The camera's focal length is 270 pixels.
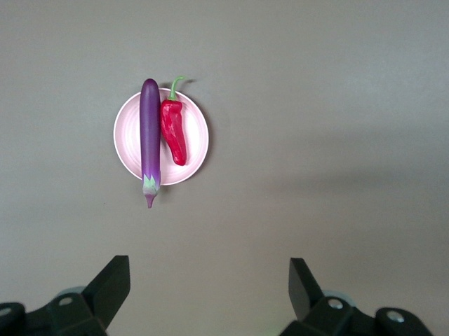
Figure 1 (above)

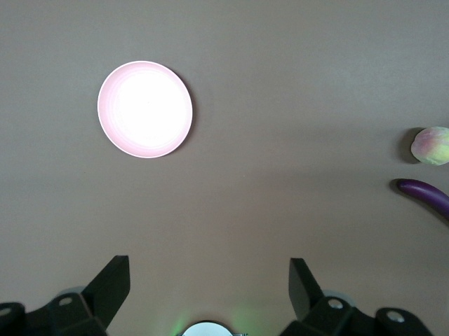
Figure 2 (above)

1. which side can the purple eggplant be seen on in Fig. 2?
right
